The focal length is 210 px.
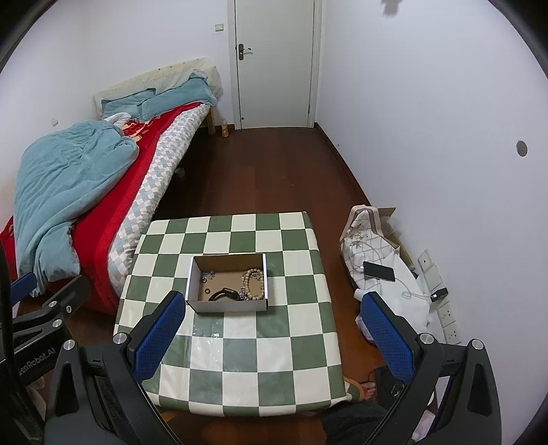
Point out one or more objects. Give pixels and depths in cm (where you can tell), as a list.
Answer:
- small open cardboard box (227, 284): 51.8 cm
- small dark ring (206, 291)
- phone (378, 271): 80.6 cm
- wooden bead bracelet (254, 283)
- patterned bag (366, 246): 89.5 cm

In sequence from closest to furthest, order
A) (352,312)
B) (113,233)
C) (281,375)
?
(281,375), (113,233), (352,312)

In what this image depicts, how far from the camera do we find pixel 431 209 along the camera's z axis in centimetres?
70.7

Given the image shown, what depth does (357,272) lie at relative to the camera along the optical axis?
0.847 metres

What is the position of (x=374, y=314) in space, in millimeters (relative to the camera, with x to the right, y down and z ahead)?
(52, 42, 93)

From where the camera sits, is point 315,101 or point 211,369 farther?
point 315,101

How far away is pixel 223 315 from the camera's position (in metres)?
0.464

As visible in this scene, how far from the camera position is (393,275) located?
2.612ft

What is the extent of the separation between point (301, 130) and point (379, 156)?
54.76 inches

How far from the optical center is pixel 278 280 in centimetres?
53.0

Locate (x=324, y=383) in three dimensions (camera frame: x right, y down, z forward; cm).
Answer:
(11.0, 32.1, 35.7)

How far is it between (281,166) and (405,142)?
1.053m

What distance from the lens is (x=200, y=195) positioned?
4.733 feet

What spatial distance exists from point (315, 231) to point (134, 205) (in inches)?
37.79

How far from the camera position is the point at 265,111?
2103 mm

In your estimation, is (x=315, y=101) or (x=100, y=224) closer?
(x=100, y=224)

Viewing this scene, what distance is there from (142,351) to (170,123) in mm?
1606

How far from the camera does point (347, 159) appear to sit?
1561 mm
